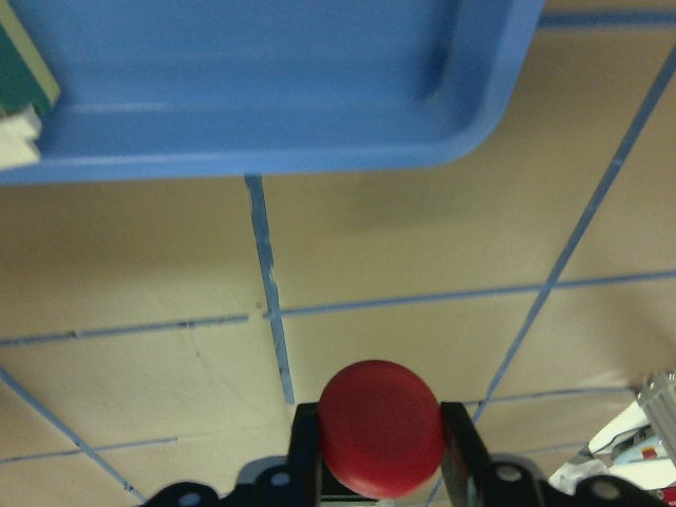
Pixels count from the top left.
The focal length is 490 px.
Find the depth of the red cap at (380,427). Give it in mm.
approx. 135 mm

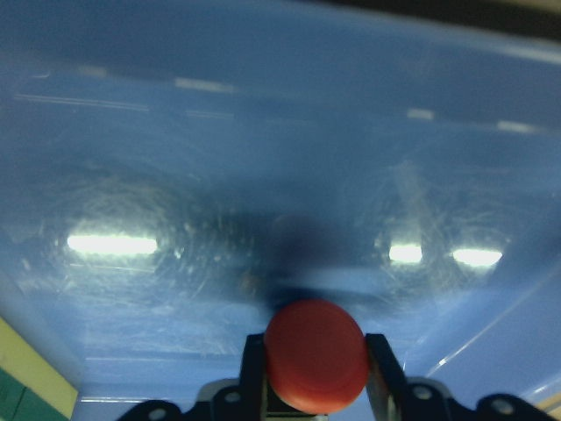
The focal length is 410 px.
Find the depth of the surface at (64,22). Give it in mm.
approx. 78 mm

